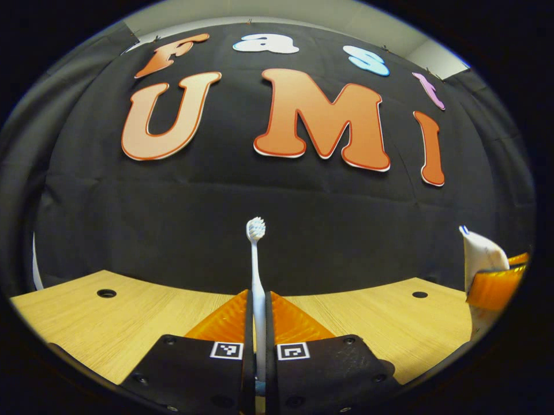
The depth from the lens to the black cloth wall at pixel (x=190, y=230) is 0.421 m.
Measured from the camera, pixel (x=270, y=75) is 0.414 m away.
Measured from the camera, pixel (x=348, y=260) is 0.481 m away.
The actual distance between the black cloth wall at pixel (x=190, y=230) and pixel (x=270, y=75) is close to 0.552 m.
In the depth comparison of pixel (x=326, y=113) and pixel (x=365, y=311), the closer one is pixel (x=365, y=311).
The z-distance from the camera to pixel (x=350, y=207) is 0.473 m.
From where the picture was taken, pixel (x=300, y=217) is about 0.453 m away.
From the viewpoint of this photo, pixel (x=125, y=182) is 0.388 m away.
